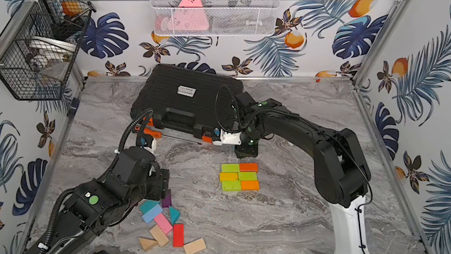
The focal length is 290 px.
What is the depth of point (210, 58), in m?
1.199
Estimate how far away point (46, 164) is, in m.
1.029
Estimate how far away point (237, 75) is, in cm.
127.4
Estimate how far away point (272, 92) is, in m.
1.199
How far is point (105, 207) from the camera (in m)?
0.490
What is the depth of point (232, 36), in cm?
94.2
